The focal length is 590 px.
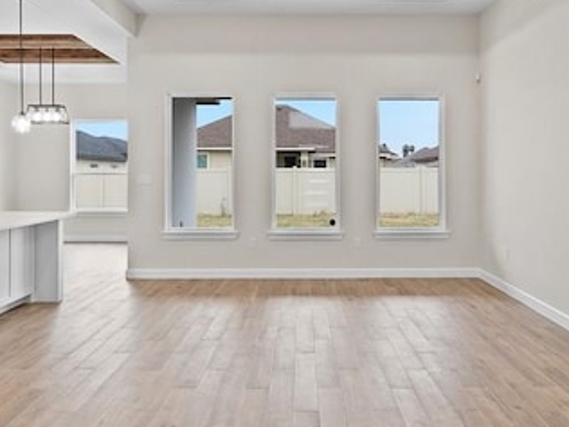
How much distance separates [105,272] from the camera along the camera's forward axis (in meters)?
7.73

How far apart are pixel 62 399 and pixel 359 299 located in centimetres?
316

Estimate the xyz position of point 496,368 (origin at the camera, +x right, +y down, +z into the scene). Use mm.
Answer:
(1364, 988, 3787)

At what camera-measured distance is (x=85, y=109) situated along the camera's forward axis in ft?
35.7

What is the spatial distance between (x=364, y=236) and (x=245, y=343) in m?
2.99

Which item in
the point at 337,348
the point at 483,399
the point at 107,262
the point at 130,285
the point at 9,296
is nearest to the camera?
the point at 483,399

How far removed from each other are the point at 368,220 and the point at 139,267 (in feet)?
9.12

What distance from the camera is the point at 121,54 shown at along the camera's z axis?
25.7 ft

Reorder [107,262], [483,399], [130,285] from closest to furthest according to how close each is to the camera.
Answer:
[483,399] < [130,285] < [107,262]

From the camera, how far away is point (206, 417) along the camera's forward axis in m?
3.10

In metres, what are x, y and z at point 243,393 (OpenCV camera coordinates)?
(-0.22, 1.01, 3.42)

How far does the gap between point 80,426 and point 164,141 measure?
4.44 m

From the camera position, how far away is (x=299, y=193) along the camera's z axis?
7.22 m

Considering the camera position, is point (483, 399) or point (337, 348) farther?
point (337, 348)

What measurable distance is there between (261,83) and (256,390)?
4.35 meters

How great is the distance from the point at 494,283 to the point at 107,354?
4.18 m

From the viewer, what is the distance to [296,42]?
6.93 metres

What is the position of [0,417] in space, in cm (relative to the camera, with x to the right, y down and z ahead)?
(-144, 103, 316)

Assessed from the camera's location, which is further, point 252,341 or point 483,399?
point 252,341

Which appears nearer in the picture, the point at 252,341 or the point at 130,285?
the point at 252,341

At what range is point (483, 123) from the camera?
6741 mm

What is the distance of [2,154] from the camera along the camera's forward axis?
10.6 m

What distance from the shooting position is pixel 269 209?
706 centimetres
